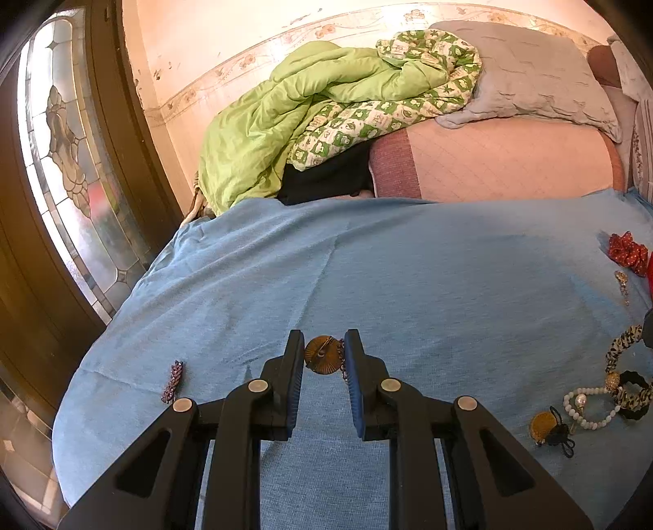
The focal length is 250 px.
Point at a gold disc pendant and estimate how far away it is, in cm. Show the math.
Pixel: (323, 354)
Endpoints: (323, 335), (323, 374)
Size in pixels = 374 − 335 = 39 px
Real size ≈ 2.0 cm
Depth = focal length × real size / size in pixels = 250 × 2.0 / 39 = 12.8 cm
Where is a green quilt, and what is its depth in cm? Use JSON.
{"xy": [327, 98], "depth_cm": 54.7}
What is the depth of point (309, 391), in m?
0.204
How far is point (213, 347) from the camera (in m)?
0.272
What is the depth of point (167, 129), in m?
0.846
